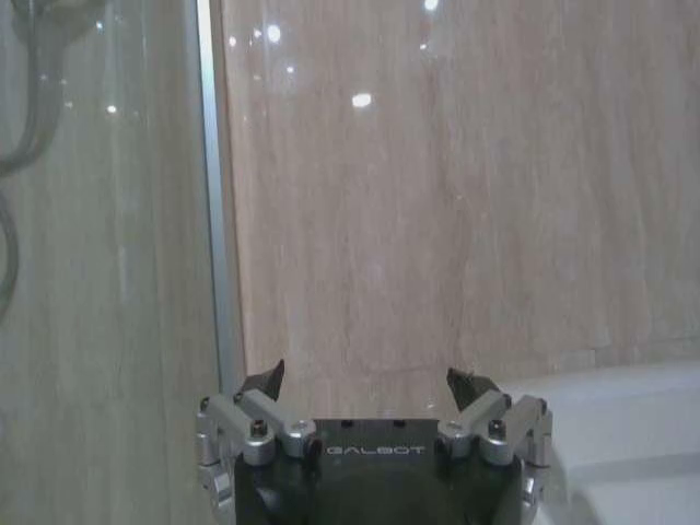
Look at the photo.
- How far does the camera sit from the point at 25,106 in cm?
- about 67.5 cm
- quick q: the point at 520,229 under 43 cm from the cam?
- no
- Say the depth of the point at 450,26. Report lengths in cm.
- about 60.0 cm
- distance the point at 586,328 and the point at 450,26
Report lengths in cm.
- about 42.6 cm
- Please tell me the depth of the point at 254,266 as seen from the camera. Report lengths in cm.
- about 59.6 cm
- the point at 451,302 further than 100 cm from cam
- no
